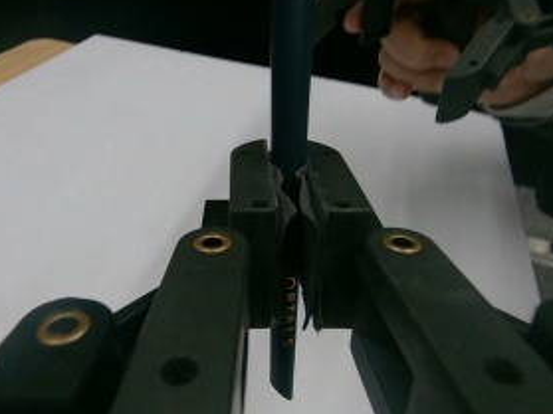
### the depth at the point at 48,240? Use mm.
275 millimetres

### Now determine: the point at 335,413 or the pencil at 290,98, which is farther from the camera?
The point at 335,413

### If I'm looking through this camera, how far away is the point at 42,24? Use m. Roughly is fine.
1.13 metres

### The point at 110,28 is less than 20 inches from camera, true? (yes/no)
No

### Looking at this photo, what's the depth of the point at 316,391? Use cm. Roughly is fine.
22 centimetres

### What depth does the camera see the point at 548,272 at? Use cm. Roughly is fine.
120 centimetres

